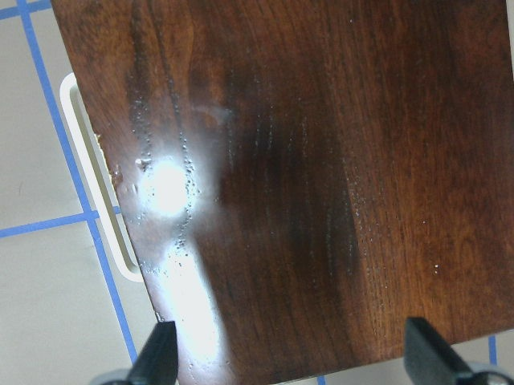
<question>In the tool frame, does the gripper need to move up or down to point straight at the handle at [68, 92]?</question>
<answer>up</answer>
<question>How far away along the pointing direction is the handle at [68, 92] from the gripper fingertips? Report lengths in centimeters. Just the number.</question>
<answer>12.1</answer>
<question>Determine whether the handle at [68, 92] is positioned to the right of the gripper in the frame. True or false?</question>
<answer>false</answer>
